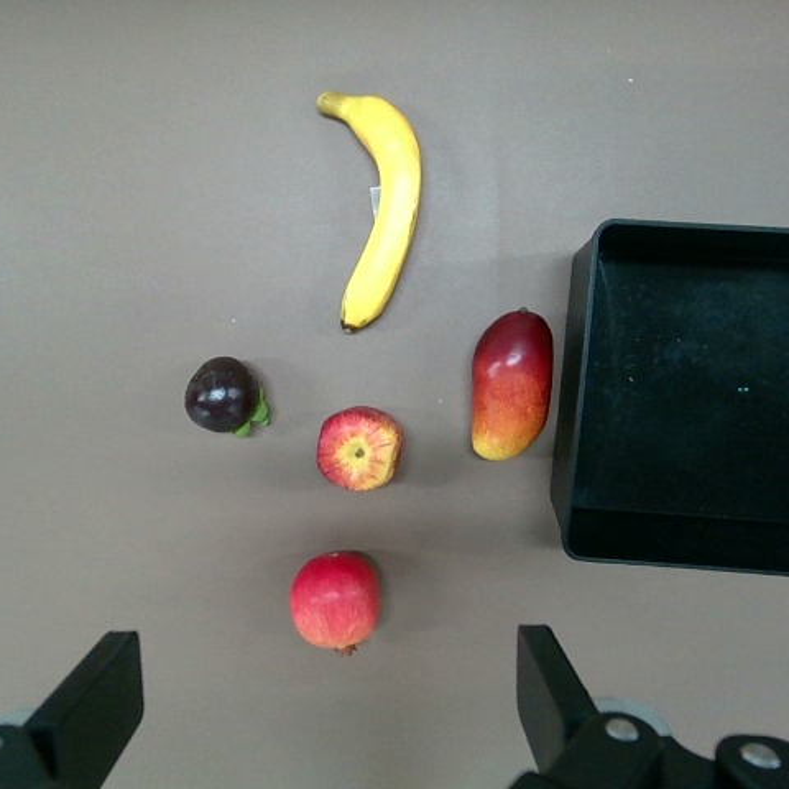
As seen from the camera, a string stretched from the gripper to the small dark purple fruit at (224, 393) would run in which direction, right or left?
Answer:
Left
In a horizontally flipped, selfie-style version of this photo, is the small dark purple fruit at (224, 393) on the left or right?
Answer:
Right
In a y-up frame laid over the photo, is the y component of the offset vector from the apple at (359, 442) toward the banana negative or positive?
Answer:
Positive
